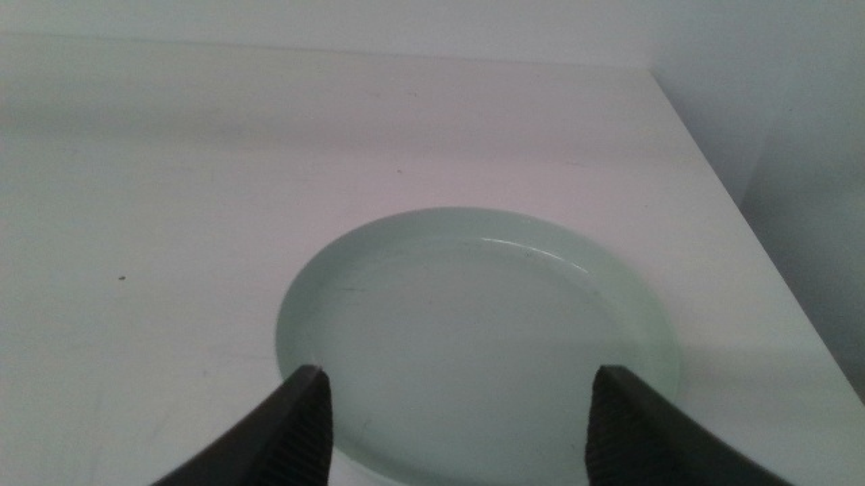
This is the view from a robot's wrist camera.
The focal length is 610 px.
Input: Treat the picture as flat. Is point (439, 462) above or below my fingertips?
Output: below
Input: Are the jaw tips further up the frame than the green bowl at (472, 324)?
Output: no
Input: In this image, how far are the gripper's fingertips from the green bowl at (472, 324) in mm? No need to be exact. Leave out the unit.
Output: 197
